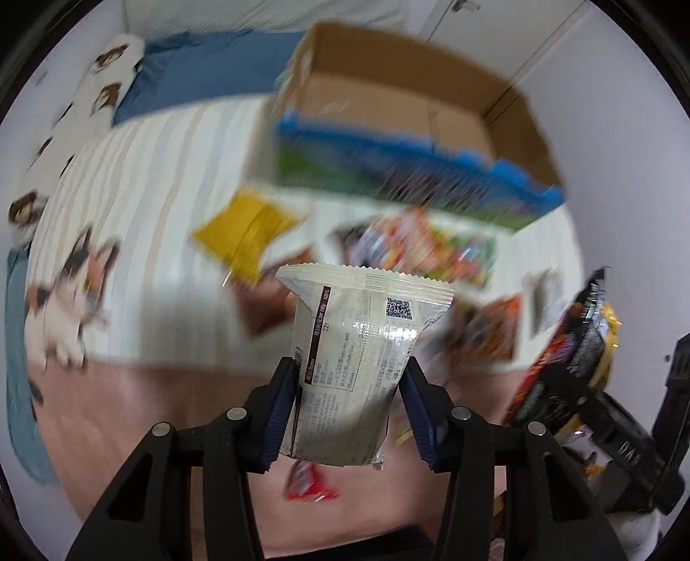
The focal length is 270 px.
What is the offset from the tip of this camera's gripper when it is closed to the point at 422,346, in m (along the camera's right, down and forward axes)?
(0.085, 0.022, 0.143)

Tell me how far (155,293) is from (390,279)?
244 mm

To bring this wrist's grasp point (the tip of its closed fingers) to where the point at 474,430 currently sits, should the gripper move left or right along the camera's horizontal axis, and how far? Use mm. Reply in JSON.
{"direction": "right", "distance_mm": 38}

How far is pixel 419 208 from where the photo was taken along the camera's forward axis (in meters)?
0.290

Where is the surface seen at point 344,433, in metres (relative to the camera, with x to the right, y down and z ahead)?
(0.000, 0.059, 0.101)

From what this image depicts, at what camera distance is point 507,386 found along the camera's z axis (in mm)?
294

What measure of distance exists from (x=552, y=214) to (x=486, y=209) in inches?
9.50

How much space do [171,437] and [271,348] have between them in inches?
7.59

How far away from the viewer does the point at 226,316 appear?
245mm

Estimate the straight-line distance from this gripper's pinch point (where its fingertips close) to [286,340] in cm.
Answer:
13.3

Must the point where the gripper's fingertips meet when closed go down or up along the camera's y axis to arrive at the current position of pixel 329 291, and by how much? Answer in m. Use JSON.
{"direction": "up", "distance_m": 0.036}

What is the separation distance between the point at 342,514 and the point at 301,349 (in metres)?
0.295

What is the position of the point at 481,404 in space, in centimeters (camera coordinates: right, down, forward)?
(17.3, 13.9, 28.1)

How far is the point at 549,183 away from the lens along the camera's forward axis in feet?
0.805

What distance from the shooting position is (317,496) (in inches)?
8.92

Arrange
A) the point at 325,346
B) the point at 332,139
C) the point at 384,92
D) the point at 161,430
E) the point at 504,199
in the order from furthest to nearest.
1. the point at 384,92
2. the point at 504,199
3. the point at 332,139
4. the point at 325,346
5. the point at 161,430

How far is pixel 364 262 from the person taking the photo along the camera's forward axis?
27.3 centimetres

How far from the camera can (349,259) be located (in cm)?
27.4

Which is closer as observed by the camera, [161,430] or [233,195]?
[161,430]

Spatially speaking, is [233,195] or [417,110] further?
[417,110]

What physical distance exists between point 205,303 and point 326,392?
0.198 metres

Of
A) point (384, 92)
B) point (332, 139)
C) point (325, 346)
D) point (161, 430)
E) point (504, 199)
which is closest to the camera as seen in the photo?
point (161, 430)

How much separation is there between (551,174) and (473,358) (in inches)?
10.41

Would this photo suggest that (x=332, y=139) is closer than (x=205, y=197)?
Yes

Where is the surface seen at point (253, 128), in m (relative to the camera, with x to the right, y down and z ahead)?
(-0.116, -0.209, 0.274)

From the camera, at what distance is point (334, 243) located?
10.97 inches

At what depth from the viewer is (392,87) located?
1.070 feet
